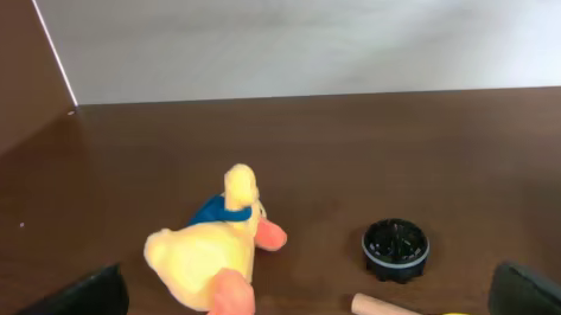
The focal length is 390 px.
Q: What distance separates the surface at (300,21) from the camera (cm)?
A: 57.4 centimetres.
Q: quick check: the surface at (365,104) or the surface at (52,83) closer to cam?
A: The surface at (365,104).
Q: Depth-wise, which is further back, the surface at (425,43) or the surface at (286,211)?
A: The surface at (425,43).
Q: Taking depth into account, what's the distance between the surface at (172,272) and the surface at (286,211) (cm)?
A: 14.3 centimetres.
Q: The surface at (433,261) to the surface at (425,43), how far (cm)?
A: 36.2 centimetres.
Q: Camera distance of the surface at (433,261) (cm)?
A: 30.8 centimetres.
